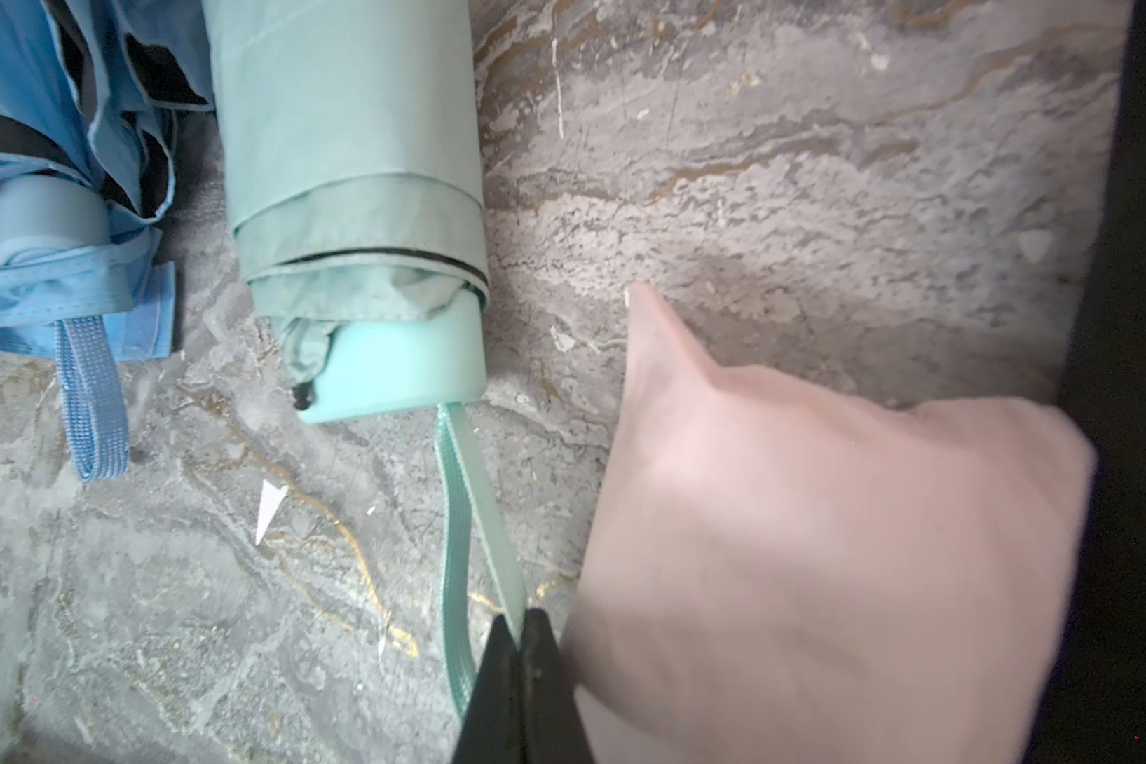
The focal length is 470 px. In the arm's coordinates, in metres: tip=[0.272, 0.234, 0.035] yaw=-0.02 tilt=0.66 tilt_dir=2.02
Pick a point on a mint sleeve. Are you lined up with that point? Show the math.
Mint sleeve: pixel (343, 87)
Where the gripper would land if lowered straight down: (561, 601)
Offset right in the image ≈ -0.035 m
Offset up in the image ≈ 0.107 m
Image right, in the arm's axes = (cos(yaw), sin(yaw)) = (cos(-0.02), sin(-0.02)) = (1.000, -0.020)
Image up, in the arm's axes = (-sin(yaw), cos(yaw)) = (0.020, 1.000)
Move = offset right × image right + offset up × image up = -0.035 × (1.000, -0.020) + 0.107 × (0.020, 1.000) = (-0.033, 0.108) m
New position = tip + move = (0.272, 0.234) + (-0.033, 0.108) = (0.239, 0.342) m
Length of the move = √((-0.033)² + 0.108²) = 0.113 m
Lined up (within 0.02 m)? 0.113 ≥ 0.02, so no
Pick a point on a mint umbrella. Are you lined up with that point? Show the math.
Mint umbrella: pixel (399, 364)
Where the gripper would land if lowered straight down: (561, 601)
Offset right in the image ≈ -0.022 m
Offset up in the image ≈ 0.052 m
Image right, in the arm's axes = (cos(yaw), sin(yaw)) = (cos(-0.02), sin(-0.02)) = (1.000, -0.020)
Image up, in the arm's axes = (-sin(yaw), cos(yaw)) = (0.020, 1.000)
Move = offset right × image right + offset up × image up = -0.022 × (1.000, -0.020) + 0.052 × (0.020, 1.000) = (-0.021, 0.052) m
New position = tip + move = (0.272, 0.234) + (-0.021, 0.052) = (0.251, 0.286) m
Length of the move = √((-0.021)² + 0.052²) = 0.056 m
Lined up (within 0.02 m)? 0.056 ≥ 0.02, so no
